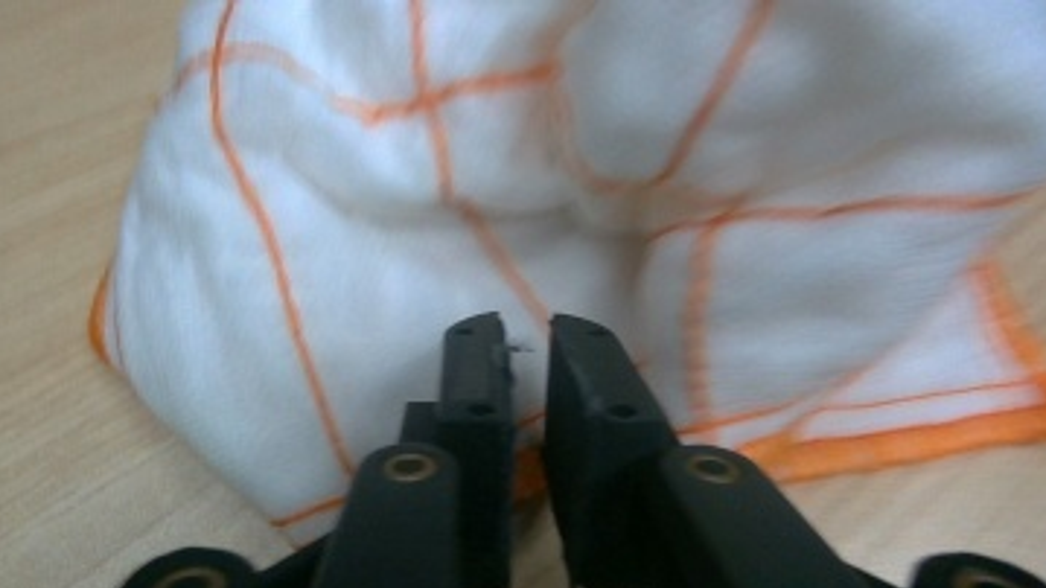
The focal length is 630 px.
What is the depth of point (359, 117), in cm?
10.3
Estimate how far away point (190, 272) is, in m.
0.098
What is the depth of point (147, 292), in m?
0.099
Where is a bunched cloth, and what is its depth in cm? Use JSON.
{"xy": [432, 219], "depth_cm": 10.5}
